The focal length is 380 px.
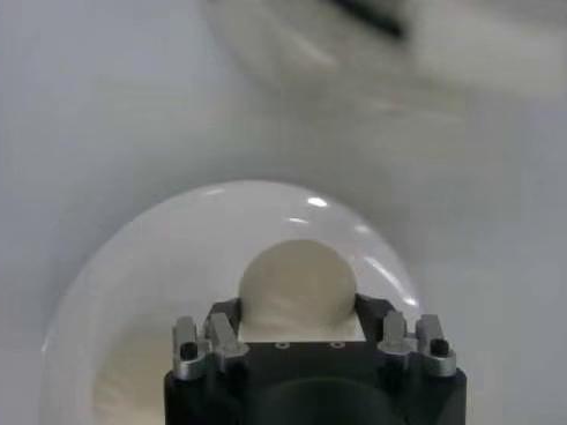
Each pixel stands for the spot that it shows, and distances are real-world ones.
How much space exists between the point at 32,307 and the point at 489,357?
418 millimetres

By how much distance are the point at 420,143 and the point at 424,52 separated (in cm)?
9.1

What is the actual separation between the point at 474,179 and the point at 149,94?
1.046ft

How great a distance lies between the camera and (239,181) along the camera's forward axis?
0.999 feet

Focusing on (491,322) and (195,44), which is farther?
(491,322)

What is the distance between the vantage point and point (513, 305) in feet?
1.287

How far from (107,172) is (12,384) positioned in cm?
17.2

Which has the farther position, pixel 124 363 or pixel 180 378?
pixel 124 363

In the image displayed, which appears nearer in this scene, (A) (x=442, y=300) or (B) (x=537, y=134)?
(A) (x=442, y=300)

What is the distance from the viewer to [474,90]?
39.2cm

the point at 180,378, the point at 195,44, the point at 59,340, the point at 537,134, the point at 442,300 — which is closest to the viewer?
the point at 180,378

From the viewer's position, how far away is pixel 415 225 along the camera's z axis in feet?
1.205

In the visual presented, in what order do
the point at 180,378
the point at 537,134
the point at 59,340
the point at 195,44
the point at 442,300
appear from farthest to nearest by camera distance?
the point at 537,134
the point at 442,300
the point at 195,44
the point at 59,340
the point at 180,378

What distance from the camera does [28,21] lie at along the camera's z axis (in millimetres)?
289

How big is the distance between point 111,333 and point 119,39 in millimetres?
231

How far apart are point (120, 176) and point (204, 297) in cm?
11.8

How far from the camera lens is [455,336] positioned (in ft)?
1.225

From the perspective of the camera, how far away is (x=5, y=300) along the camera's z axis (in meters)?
0.278

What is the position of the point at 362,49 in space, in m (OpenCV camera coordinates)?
(0.074, -0.154, 0.360)

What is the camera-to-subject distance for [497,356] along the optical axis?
38.5cm

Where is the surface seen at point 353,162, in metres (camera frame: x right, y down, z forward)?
(0.065, -0.046, 0.354)

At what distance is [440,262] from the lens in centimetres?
37.3

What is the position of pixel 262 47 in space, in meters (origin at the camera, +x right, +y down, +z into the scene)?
(-0.018, -0.144, 0.336)
